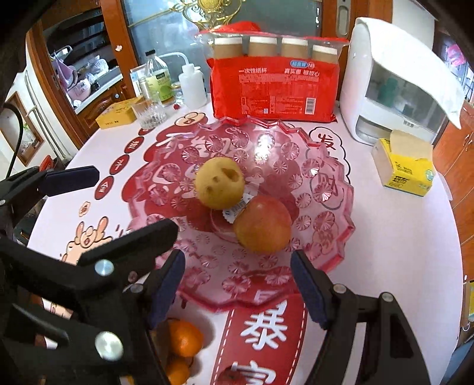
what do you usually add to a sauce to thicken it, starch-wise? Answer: Cornstarch or flour
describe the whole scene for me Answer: A table with a patterned cloth holds a pinkish-red bowl with two pieces of fruit in it, and more fruit sits near the bottom edge. Behind the bowl are a red package, bottles, a glass and a few yellow boxes. Black gripper parts come in from the left and the bottom right.
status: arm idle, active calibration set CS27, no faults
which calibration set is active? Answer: The active calibration set is CS27.
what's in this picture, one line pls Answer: A black gripper reaches over a table with a pinkish-red bowl of fruit, a red package and some yellow boxes.
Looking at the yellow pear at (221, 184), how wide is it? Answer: 65 millimetres
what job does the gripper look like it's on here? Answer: Moving fruit to or from a bowl
